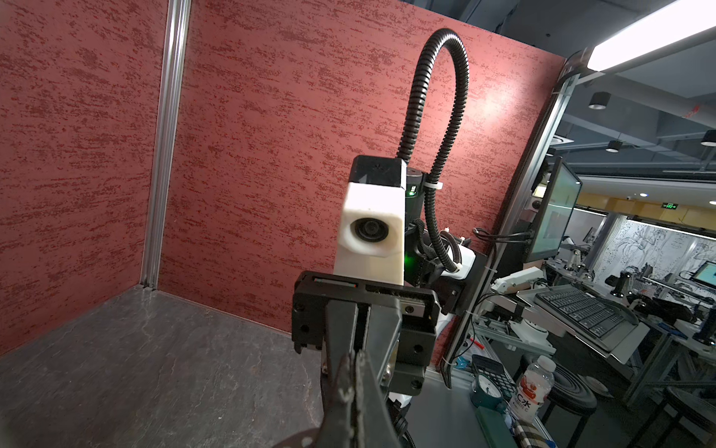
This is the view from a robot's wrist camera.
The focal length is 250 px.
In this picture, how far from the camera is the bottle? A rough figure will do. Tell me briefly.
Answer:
In this image, the depth of the bottle is roughly 0.70 m.
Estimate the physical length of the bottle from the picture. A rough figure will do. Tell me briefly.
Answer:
The actual length of the bottle is close to 0.18 m.
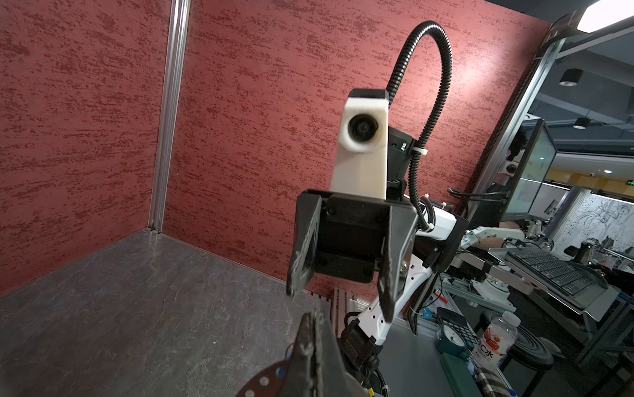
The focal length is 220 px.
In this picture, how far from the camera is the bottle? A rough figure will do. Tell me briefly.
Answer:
In this image, the depth of the bottle is roughly 0.67 m.
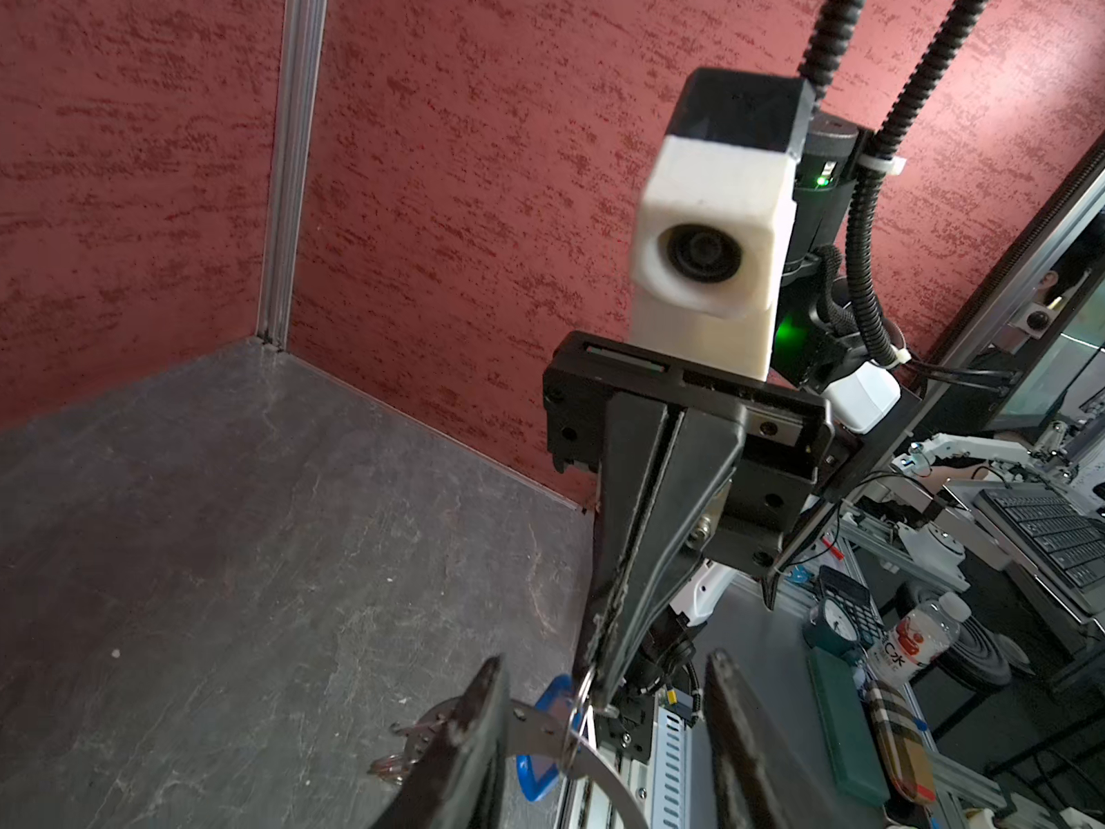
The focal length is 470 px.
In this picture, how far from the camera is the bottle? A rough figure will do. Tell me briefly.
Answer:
In this image, the depth of the bottle is roughly 0.74 m.
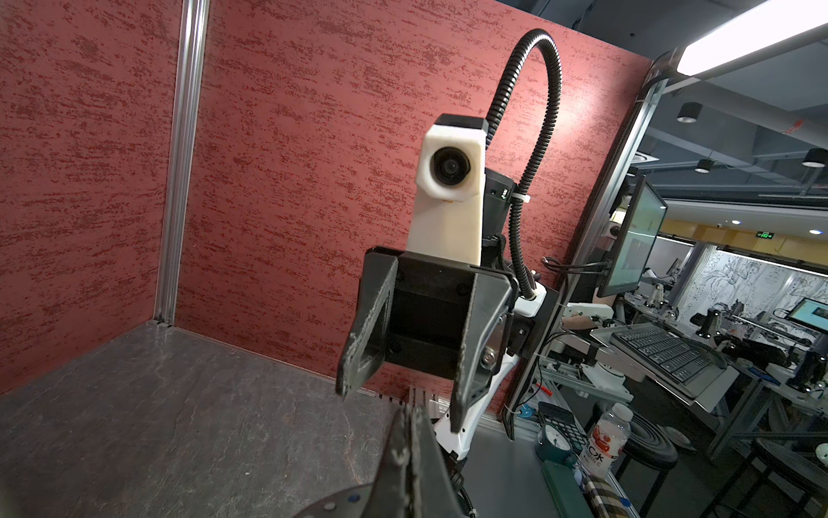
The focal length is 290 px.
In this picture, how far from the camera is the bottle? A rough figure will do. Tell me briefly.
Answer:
In this image, the depth of the bottle is roughly 0.71 m.
